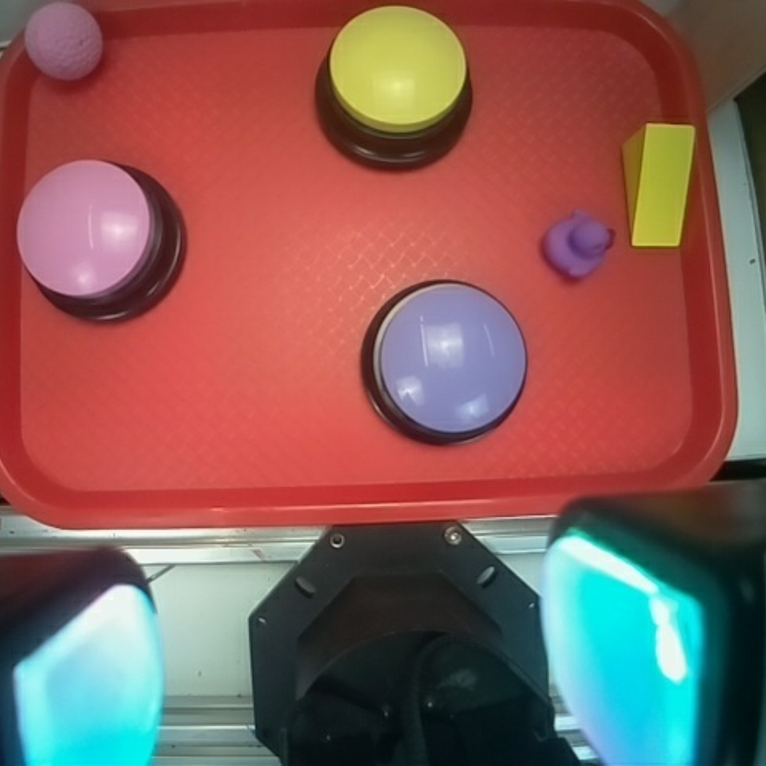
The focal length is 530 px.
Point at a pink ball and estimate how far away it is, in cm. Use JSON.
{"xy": [64, 39], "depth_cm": 26.0}
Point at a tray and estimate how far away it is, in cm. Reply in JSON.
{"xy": [272, 463], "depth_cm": 28.6}
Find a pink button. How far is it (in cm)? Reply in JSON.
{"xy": [91, 232], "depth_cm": 25.4}
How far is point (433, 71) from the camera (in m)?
0.264
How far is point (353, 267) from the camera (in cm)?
29.2
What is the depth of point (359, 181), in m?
0.295
